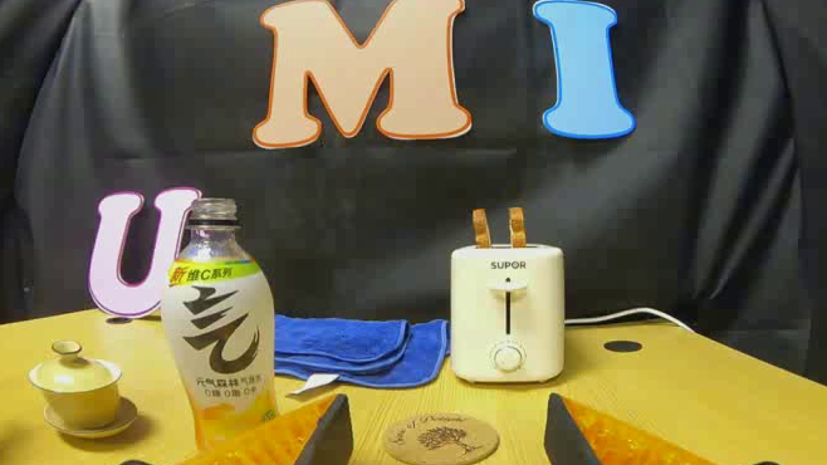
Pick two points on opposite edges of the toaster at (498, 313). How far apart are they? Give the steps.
Actual span: about 12.1 cm
Edges: (450, 313), (563, 313)
Span in pixels = 563 - 450 = 113 px
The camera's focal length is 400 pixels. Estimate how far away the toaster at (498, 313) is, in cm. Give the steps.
Depth = focal length * actual span / span in pixels = 400 * 12.1 / 113 = 42.8 cm
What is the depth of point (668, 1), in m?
0.683
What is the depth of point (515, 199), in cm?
70.1
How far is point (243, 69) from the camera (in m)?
0.677
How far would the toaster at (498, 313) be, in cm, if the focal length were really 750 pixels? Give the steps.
Depth = focal length * actual span / span in pixels = 750 * 12.1 / 113 = 80.3 cm
